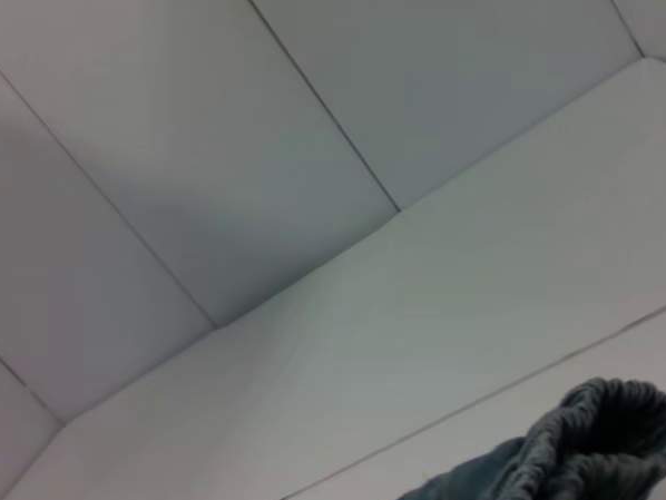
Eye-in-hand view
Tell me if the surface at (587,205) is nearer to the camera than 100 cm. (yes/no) Yes
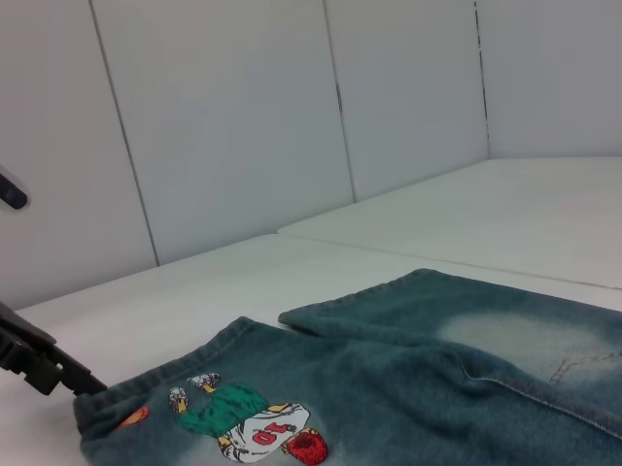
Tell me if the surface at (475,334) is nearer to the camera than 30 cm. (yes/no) No
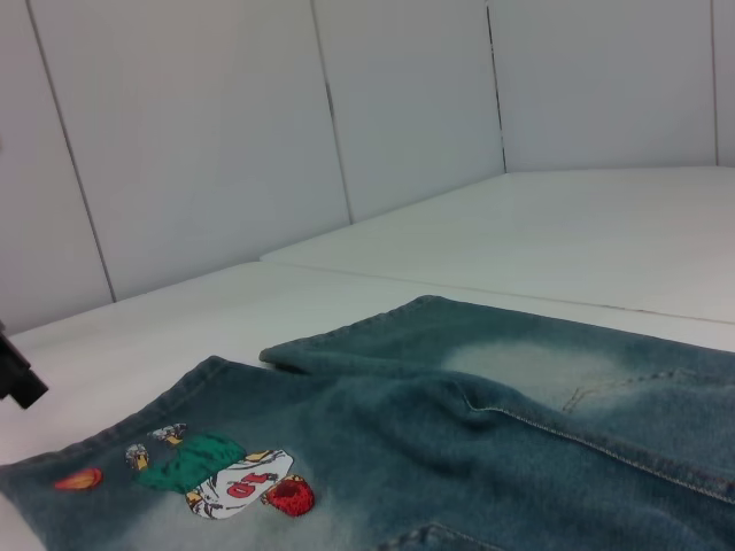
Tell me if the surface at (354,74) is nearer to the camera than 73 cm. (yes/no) No
